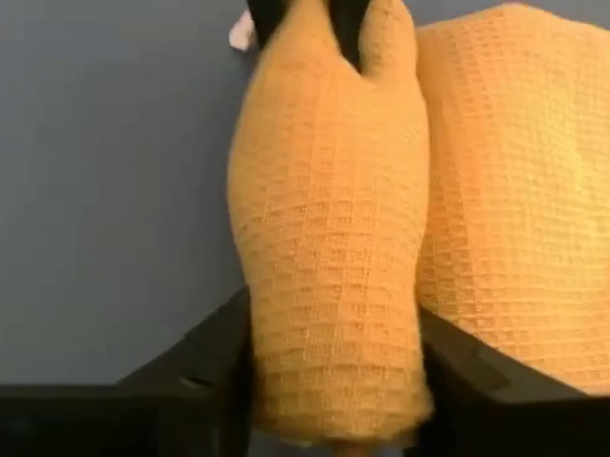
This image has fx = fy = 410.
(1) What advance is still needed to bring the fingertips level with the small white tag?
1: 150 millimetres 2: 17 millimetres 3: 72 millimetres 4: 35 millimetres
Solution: 3
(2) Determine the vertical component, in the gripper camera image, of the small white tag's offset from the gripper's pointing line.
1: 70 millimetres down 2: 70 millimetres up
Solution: 2
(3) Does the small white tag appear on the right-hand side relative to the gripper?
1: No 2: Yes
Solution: 1
